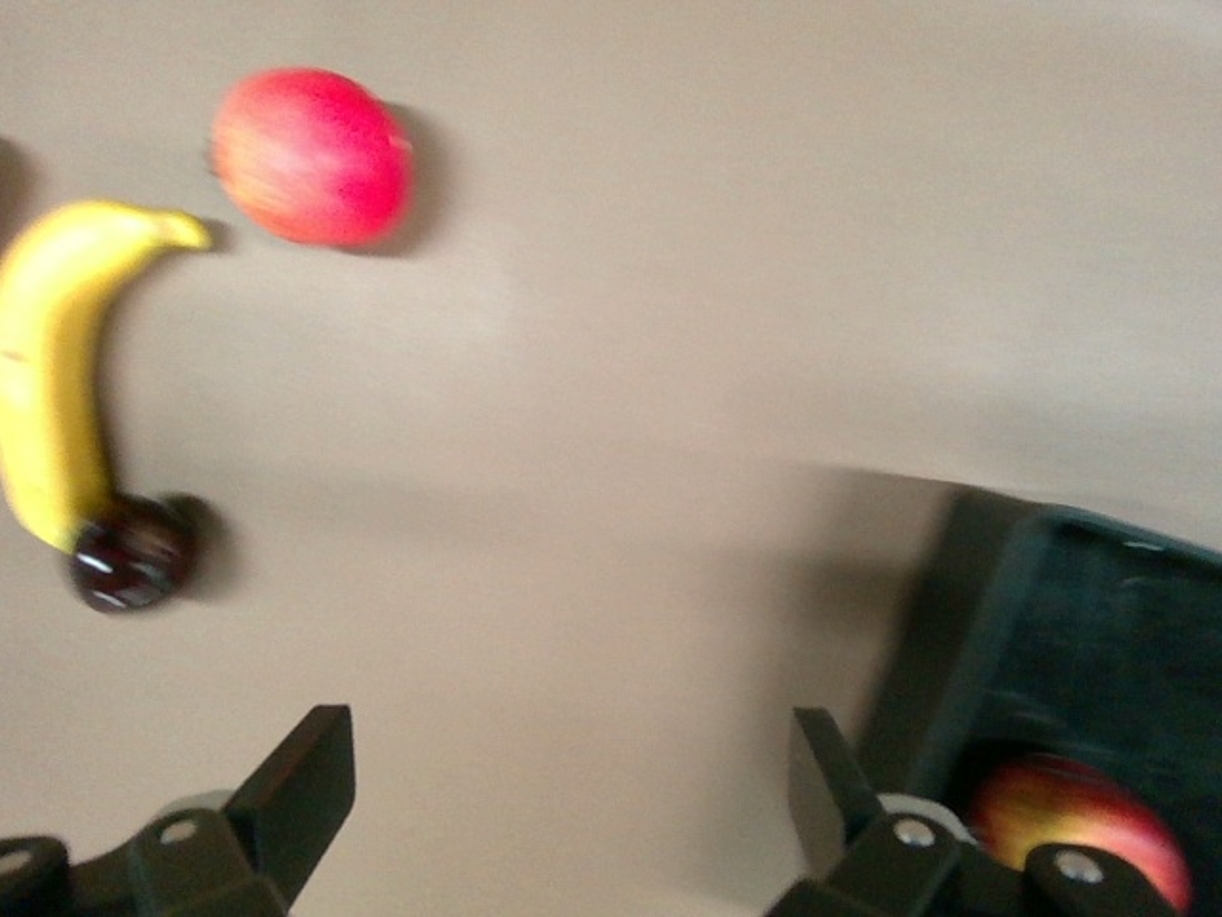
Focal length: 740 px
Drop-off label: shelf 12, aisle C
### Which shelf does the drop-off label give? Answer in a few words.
Shelf 12

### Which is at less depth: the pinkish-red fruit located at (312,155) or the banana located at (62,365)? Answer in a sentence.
Weighing the pinkish-red fruit located at (312,155) against the banana located at (62,365) for camera distance, the nearer is the pinkish-red fruit.

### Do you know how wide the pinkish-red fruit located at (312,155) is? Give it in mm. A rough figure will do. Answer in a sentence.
The width across the pinkish-red fruit located at (312,155) works out to 82 millimetres.

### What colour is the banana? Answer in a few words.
Yellow

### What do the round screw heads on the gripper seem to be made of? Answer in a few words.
Silvery metal

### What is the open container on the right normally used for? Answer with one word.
Storage

